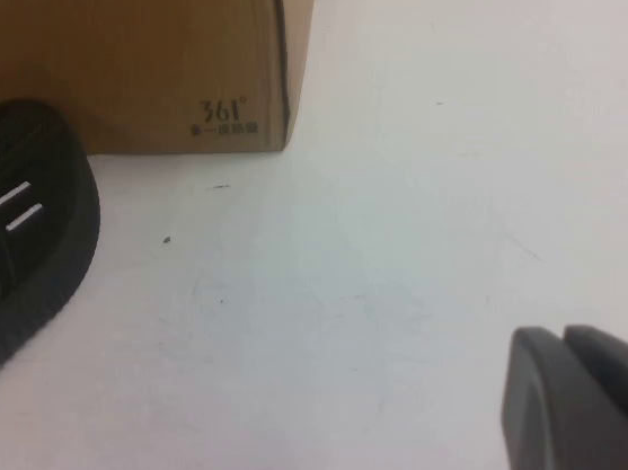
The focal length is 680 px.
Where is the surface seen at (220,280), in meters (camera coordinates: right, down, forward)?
(-0.034, 0.017, 0.247)

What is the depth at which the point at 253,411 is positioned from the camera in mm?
210

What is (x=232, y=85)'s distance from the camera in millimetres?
259

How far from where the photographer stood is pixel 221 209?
0.27 metres

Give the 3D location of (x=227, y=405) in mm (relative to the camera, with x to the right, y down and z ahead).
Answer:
(-27, 54, 212)

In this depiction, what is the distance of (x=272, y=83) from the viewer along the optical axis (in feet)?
0.85

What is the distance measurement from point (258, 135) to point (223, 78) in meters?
0.03

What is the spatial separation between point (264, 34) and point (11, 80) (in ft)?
0.34

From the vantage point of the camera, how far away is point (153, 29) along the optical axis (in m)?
0.24

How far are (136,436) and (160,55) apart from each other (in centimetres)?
13.4

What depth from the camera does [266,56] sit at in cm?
24.9

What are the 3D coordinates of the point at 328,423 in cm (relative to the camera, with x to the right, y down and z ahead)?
(0.4, 5.7, 20.5)

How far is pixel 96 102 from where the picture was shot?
0.885 ft

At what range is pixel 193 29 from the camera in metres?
0.24

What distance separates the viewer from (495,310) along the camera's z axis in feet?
0.76
